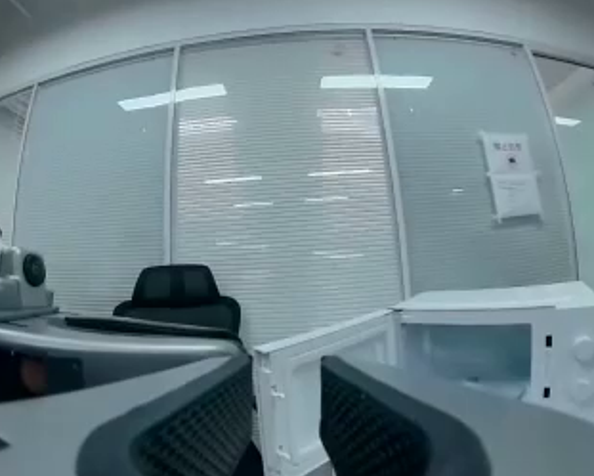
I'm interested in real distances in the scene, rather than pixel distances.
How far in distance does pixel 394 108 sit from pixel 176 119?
3.615ft

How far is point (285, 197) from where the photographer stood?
1278 millimetres

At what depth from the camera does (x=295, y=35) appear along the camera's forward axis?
1355 mm

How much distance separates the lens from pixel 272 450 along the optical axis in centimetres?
40.9

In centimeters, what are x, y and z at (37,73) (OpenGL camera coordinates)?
(-177.5, 108.0, -136.6)

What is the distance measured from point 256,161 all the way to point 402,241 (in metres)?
0.75

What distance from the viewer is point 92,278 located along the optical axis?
1250mm

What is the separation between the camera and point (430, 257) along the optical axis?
4.101 ft

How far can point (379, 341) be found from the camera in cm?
58.8

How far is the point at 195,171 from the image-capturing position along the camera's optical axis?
129.5 centimetres

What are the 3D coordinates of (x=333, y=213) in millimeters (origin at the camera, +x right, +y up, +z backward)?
(162, 108, -1270)

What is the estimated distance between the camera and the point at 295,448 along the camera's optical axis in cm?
42.2

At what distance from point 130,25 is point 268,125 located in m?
1.19

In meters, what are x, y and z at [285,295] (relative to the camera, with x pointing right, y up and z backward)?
(-0.049, -0.249, -1.243)

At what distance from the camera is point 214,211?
4.192 ft

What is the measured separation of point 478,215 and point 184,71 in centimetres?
168.5

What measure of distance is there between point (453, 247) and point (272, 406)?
3.786 ft

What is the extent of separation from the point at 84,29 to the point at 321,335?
7.610ft
